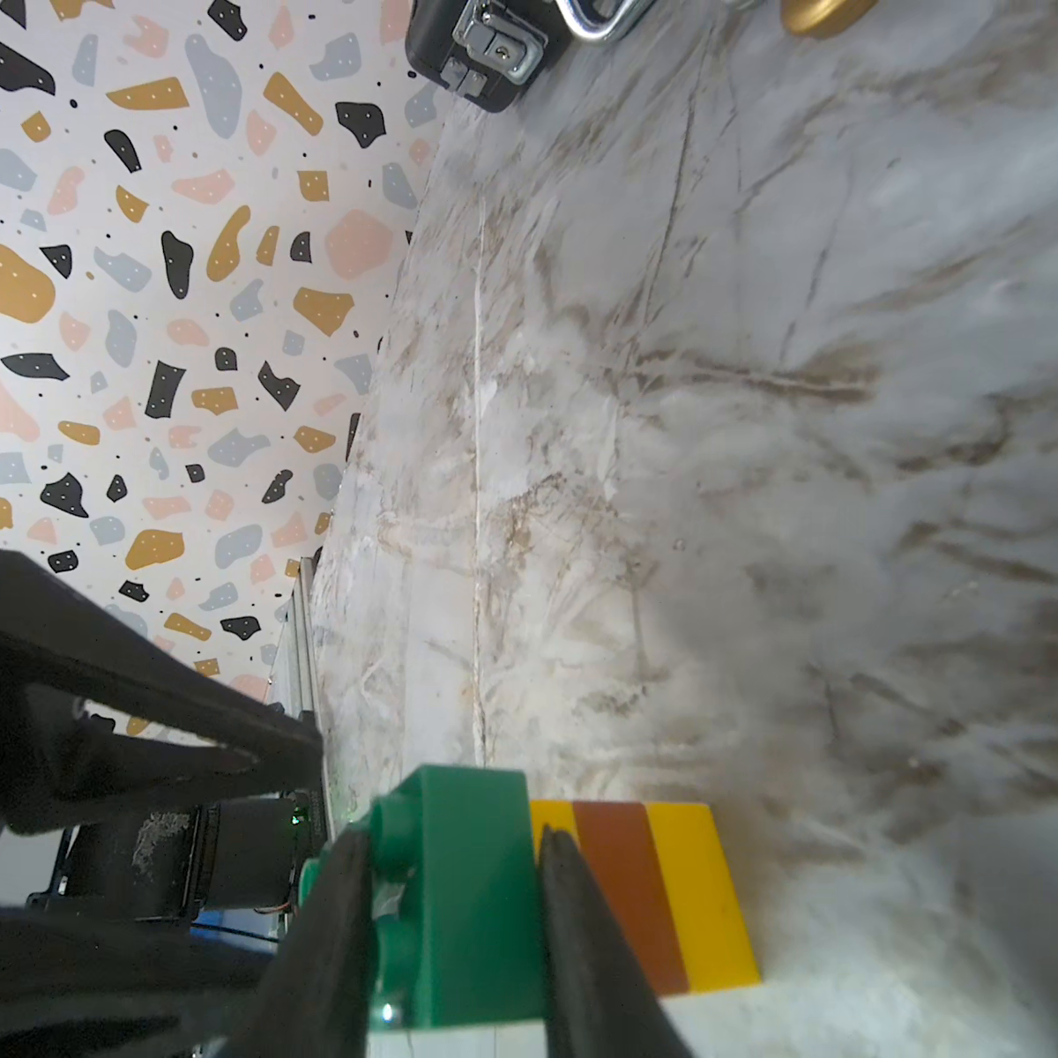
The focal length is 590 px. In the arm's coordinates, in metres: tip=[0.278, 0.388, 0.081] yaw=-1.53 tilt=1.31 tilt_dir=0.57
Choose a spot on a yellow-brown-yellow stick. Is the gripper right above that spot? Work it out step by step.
Yellow-brown-yellow stick: at (642, 889)
Spot straight below the gripper: (463, 863)
Error right in the picture ≈ -0.006 m, ignoring height (the point only appears right of the landing spot because of the viewpoint)
Error up in the picture ≈ -0.003 m
Picture right, in the arm's axes = (cos(yaw), sin(yaw)) = (cos(-1.53), sin(-1.53)) = (0.041, -0.999)
Picture up, in the arm's axes = (-sin(yaw), cos(yaw)) = (0.999, 0.041)
Move = error right × picture right + error up × picture up = -0.006 × (0.041, -0.999) + (-0.003) × (0.999, 0.041) = (-0.003, 0.006) m
New position = tip + move = (0.278, 0.388) + (-0.003, 0.006) = (0.275, 0.394) m
Distance to move = √((-0.003)² + 0.006²) = 0.007 m
Lined up (within 0.02 m)? 0.007 < 0.02, so yes
